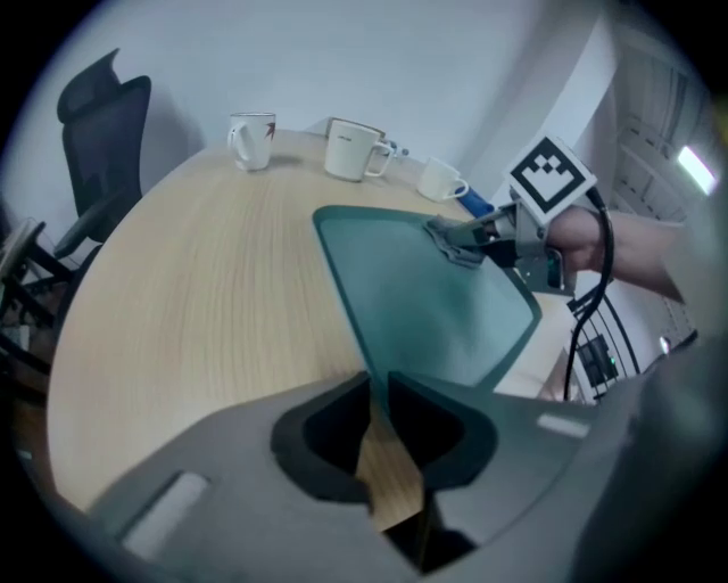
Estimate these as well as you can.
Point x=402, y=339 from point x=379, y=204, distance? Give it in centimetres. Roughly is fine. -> Approximately 23 centimetres
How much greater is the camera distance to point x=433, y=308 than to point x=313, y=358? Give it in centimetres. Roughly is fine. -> Approximately 5 centimetres
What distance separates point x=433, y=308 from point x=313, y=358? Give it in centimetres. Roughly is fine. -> Approximately 12 centimetres
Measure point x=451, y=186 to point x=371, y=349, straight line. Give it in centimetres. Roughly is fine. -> Approximately 42 centimetres
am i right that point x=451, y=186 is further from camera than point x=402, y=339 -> Yep
